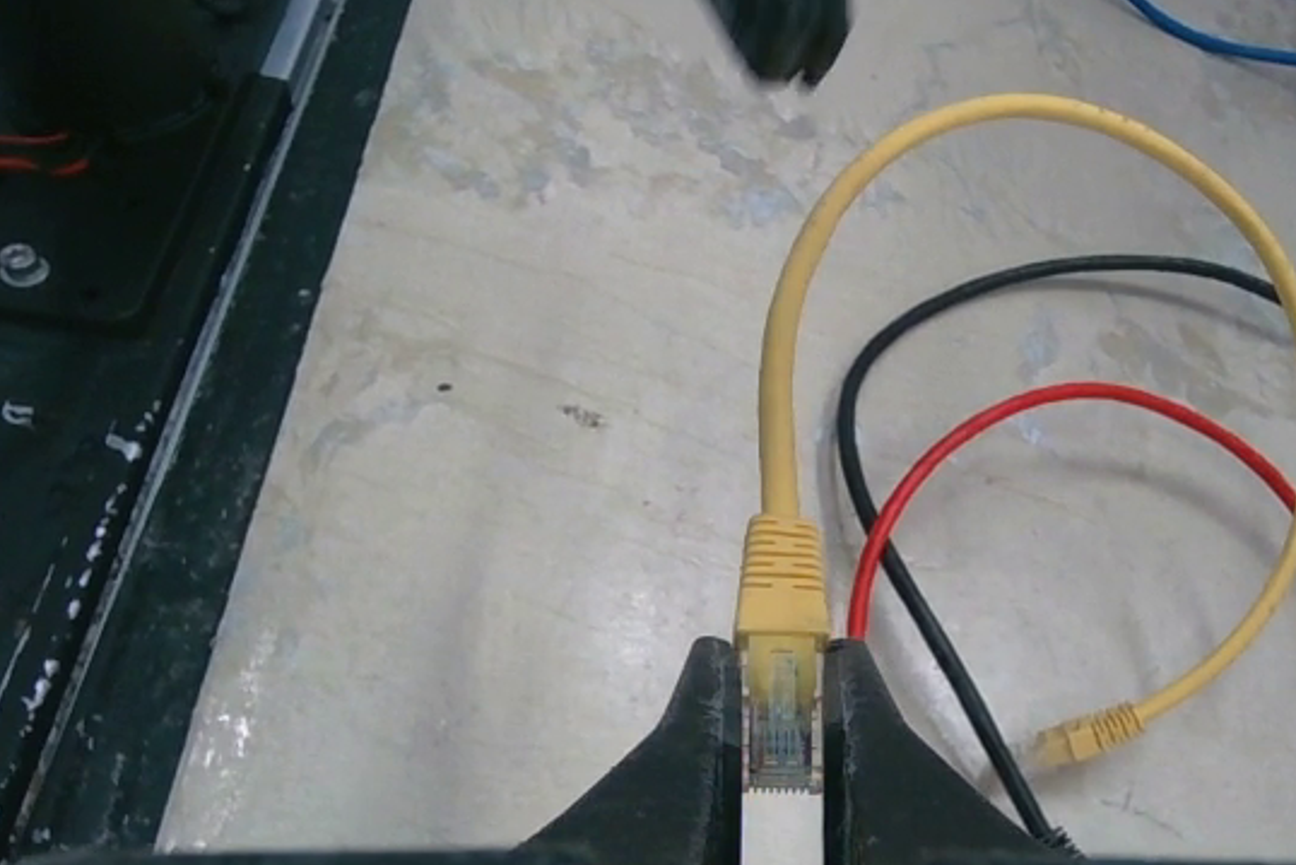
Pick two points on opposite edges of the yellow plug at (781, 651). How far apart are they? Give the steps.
Real span ~ 1.1 cm
Endpoints: (739, 649), (820, 654)
Span in the image = sqrt((820 - 739)**2 + (654 - 649)**2) = 81 px
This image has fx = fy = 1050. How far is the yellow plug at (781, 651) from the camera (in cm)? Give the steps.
Distance = focal length * real span / span in the image = 1050 * 1.1 / 81 = 14.3 cm
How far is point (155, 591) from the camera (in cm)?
29.1
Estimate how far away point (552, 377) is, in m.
0.35
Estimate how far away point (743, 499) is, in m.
0.34
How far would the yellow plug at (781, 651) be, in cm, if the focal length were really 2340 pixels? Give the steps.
Distance = focal length * real span / span in the image = 2340 * 1.1 / 81 = 31.8 cm
